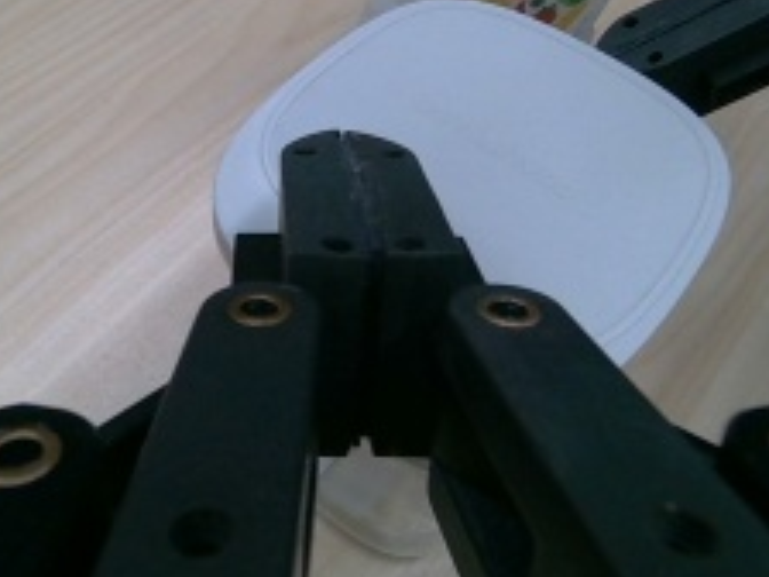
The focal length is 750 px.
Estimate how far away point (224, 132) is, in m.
0.28
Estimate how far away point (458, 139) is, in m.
0.12
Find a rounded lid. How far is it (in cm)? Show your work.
Location: (526, 152)
Opposite edges: (263, 106), (721, 228)
Apparent size = √((721 − 263)² + (228 − 106)²) = 474 px
Real size ≈ 7.1 cm
Depth = focal length × real size / apparent size = 750 × 7.1 / 474 = 11.2 cm
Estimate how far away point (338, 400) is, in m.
0.08
